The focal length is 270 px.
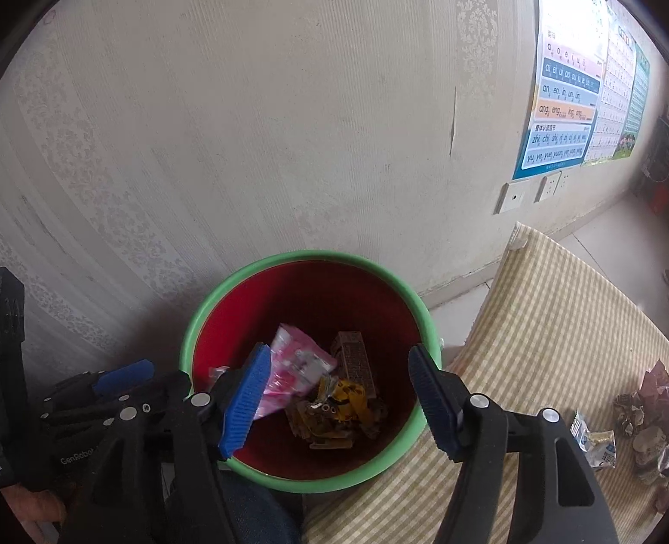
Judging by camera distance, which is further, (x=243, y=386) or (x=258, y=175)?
(x=258, y=175)

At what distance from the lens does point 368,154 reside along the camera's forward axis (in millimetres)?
322

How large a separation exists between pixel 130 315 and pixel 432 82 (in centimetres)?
59.8

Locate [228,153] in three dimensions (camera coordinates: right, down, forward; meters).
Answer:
(-0.119, -0.133, 0.259)

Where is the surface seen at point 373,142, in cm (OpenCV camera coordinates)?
(5.0, -16.7, 31.0)

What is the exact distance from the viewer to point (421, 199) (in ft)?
1.363

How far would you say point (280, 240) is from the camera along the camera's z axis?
384 millimetres

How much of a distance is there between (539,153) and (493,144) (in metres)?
0.181

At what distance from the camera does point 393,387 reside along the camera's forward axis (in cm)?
33.4

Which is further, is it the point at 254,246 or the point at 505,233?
the point at 505,233

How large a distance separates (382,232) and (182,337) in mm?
445

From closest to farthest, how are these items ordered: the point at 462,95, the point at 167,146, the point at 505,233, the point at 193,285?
the point at 167,146 → the point at 462,95 → the point at 193,285 → the point at 505,233

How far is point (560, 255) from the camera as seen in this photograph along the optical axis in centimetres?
25.9

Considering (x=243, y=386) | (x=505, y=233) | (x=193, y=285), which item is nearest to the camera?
(x=243, y=386)

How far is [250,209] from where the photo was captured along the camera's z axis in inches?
12.84

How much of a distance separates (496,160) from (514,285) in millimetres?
282

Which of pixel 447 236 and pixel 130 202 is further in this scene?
pixel 447 236

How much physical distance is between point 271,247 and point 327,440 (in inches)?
11.75

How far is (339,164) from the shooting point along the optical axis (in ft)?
1.053

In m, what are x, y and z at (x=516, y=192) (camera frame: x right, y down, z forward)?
(0.413, -0.187, 0.479)

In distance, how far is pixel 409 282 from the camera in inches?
23.80

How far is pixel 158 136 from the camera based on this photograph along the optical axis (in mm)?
208

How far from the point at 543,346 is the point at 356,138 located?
321 mm
